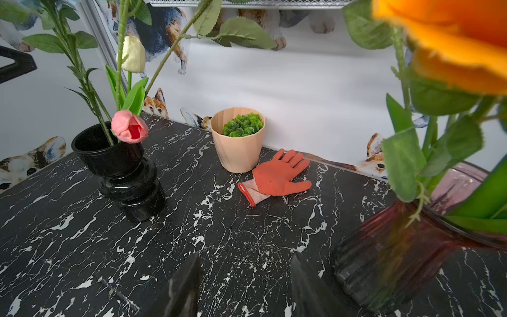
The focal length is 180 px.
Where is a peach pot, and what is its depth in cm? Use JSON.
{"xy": [238, 151], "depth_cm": 40.8}
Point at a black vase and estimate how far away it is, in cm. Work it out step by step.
Pixel: (129, 184)
Opposite edges: (98, 186), (144, 156)
Size in the image = √((144 - 98)² + (186 - 156)²) = 55 px
Physical size ≈ 9.7 cm
Depth = focal length · physical size / size in the image = 180 · 9.7 / 55 = 31.7 cm
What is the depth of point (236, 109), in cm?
48.3
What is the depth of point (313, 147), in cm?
52.4
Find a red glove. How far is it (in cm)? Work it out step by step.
Pixel: (275, 173)
Opposite edges: (238, 186), (308, 165)
Size in the image = √((308 - 238)² + (186 - 165)²) = 73 px
Physical size ≈ 19.6 cm
Depth = focal length · physical size / size in the image = 180 · 19.6 / 73 = 48.3 cm
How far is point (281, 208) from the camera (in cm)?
40.0
